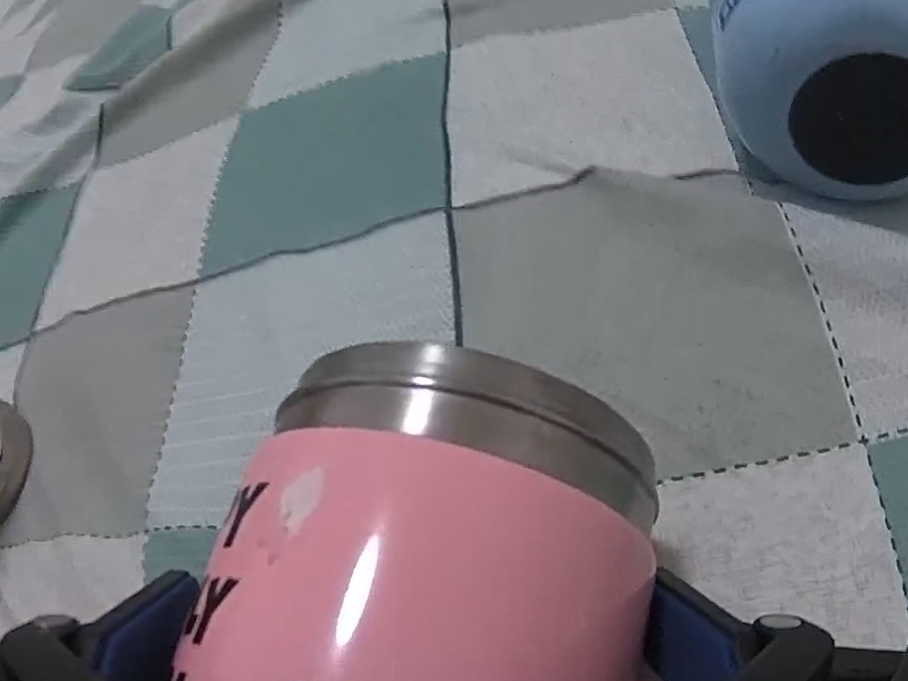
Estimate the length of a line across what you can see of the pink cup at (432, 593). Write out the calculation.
True size ≈ 6.7 cm
Opposite edges: (216, 544), (641, 641)
Size in the image = √((641 − 216)² + (641 − 544)²) = 436 px
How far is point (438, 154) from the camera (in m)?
0.26
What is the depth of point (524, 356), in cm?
20.6
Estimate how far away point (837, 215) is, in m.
0.19
